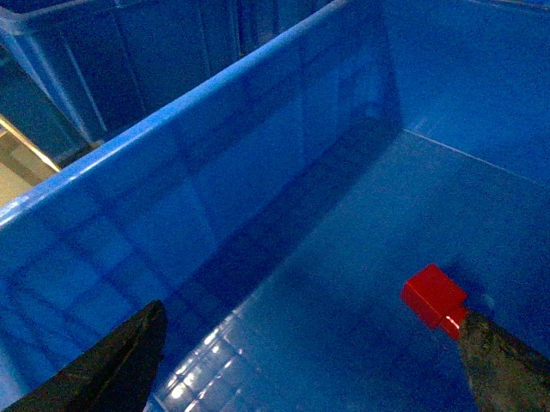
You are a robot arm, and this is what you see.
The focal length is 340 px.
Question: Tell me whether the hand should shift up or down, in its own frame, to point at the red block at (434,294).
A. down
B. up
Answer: A

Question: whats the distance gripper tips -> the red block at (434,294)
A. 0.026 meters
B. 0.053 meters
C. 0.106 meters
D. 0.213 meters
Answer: D

